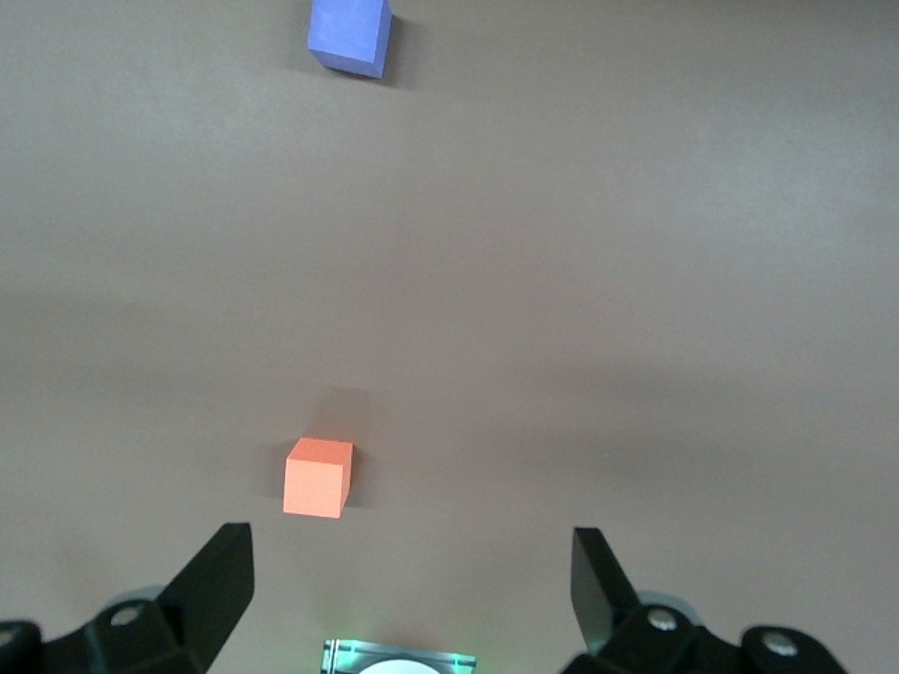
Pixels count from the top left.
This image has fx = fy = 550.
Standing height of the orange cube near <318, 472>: 6.2 centimeters
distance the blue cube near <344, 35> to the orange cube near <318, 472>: 41.5 centimeters
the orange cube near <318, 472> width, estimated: 6.5 centimeters
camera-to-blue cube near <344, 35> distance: 46.6 centimeters
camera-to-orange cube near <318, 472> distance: 56.4 centimeters
